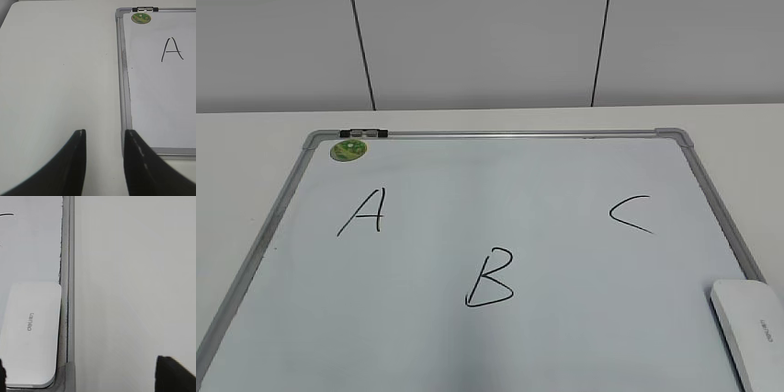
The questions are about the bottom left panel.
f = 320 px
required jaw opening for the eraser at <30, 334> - 2.4 inches.
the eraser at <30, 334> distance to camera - 13.9 inches.
